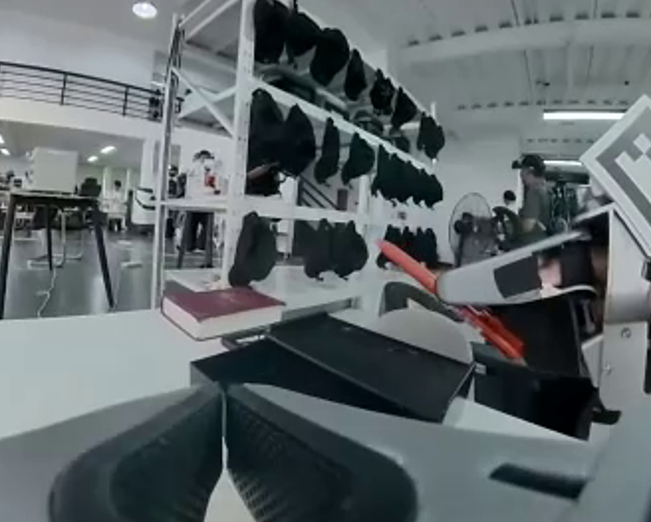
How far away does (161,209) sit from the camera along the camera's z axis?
121.3cm

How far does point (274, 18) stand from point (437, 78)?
333.0cm

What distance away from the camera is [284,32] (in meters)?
0.901

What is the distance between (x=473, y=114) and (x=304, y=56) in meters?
4.140

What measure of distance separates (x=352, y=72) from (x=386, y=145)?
1.505 feet

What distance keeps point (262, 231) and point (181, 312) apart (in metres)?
0.493

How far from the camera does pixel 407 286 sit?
71.89 inches

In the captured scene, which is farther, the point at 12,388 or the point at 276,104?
the point at 276,104

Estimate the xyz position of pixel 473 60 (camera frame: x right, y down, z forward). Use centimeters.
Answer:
(175.9, -209.2, 297.0)

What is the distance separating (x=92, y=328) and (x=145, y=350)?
130 mm

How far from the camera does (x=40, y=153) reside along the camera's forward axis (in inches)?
42.09

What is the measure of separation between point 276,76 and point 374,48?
1.870 m

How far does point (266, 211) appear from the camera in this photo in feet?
3.345

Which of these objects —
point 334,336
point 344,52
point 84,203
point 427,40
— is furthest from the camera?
point 427,40

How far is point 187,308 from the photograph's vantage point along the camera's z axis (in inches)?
19.93

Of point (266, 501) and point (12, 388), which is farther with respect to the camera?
point (12, 388)

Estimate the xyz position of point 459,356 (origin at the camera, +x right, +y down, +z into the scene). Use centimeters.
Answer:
(30.6, 21.0, 68.5)

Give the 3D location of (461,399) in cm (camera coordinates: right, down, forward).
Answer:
(17.0, 16.3, 35.8)

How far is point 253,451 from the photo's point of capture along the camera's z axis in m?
0.090

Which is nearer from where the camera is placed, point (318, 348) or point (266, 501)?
point (266, 501)

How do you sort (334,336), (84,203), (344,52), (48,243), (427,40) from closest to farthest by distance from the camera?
(334,336) → (344,52) → (84,203) → (48,243) → (427,40)

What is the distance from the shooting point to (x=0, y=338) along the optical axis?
0.282 m

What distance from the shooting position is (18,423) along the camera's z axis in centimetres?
17.7
